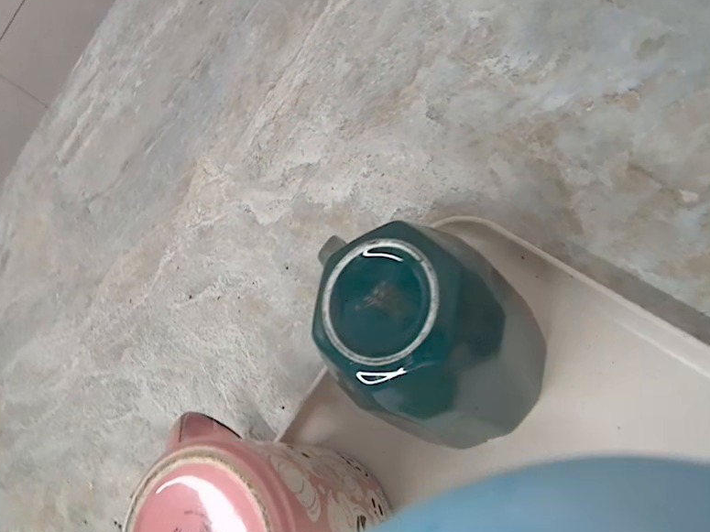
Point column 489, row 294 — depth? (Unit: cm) about 24.5 cm
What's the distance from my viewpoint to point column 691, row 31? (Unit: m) about 0.343 m
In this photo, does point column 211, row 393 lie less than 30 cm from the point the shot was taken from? no
